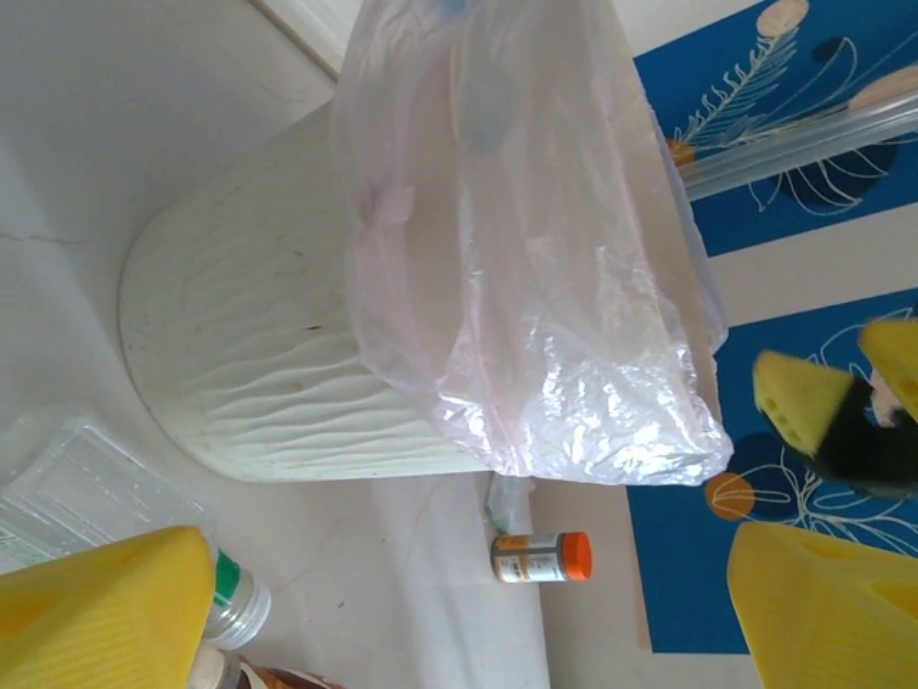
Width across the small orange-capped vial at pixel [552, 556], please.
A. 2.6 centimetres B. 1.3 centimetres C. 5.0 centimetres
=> C. 5.0 centimetres
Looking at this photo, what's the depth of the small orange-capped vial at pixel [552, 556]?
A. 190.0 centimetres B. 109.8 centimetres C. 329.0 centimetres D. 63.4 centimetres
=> D. 63.4 centimetres
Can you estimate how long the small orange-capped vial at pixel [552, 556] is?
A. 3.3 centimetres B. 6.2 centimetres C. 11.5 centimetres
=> C. 11.5 centimetres
